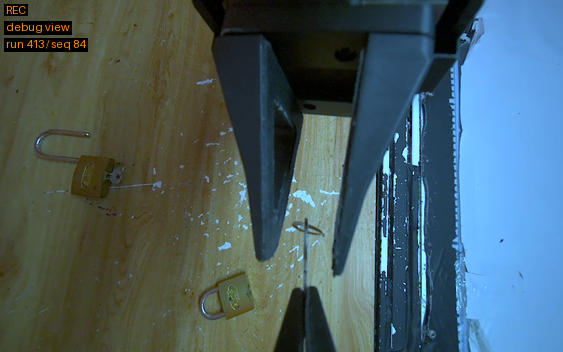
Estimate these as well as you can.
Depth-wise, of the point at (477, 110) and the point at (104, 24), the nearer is the point at (477, 110).
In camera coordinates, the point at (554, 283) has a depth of 0.311m.
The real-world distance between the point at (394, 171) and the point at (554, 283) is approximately 0.287m.
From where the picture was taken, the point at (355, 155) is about 0.074m away.
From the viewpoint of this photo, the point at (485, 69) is 0.361m away.
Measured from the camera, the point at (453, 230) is 0.333m away.
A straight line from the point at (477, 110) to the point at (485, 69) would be 0.075m long.
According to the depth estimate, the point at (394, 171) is 0.354m from the camera.
